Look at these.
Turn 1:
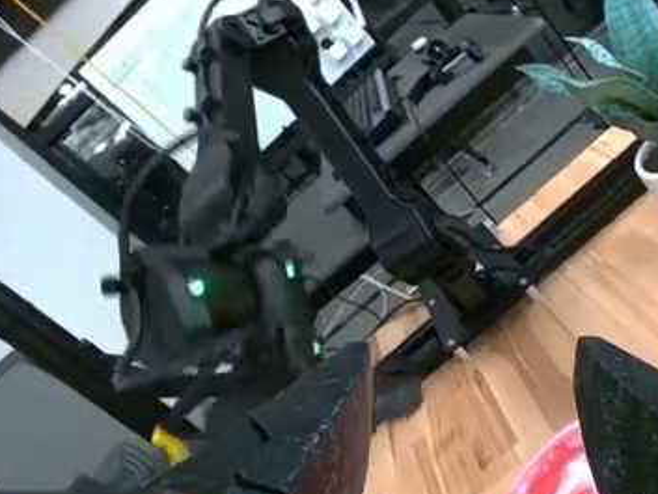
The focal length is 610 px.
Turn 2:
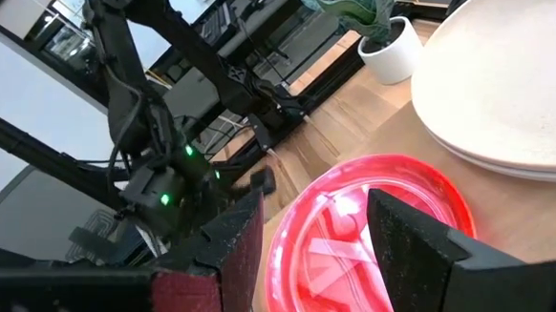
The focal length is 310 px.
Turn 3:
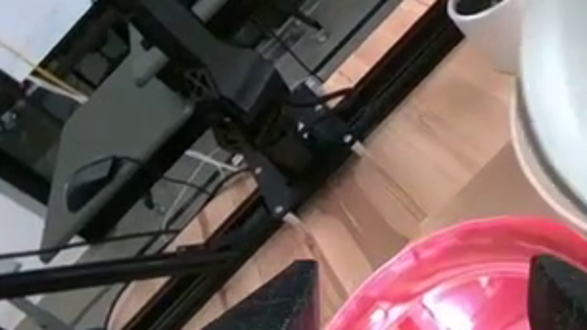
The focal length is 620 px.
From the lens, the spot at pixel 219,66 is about 61.6 cm away.
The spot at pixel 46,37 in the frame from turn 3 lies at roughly 333.6 cm from the camera.
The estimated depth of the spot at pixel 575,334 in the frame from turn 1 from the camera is 56.2 cm.
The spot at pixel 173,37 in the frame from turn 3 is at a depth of 58.7 cm.
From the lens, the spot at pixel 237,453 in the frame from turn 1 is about 6.7 cm away.
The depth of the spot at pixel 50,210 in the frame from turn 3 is 114.9 cm.
